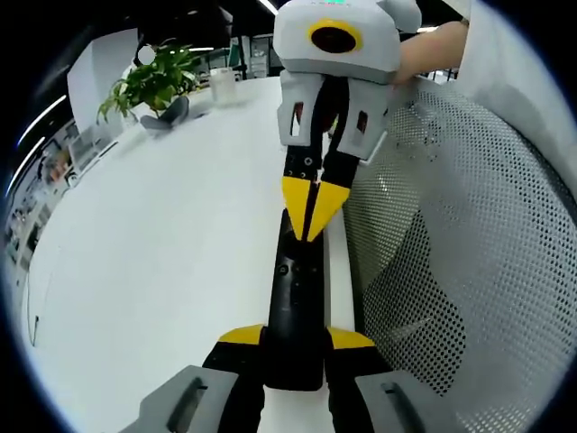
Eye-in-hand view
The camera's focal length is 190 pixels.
Input: Estimate the true distance between point <282, 225> and point <201, 97>.
Output: approx 103.3 centimetres
Input: Of point <221, 159> and point <428, 319>, which one is farther from the camera?
Output: Point <221, 159>.
Input: What's the depth of point <209, 368> in this frame?
Output: About 6.0 centimetres.
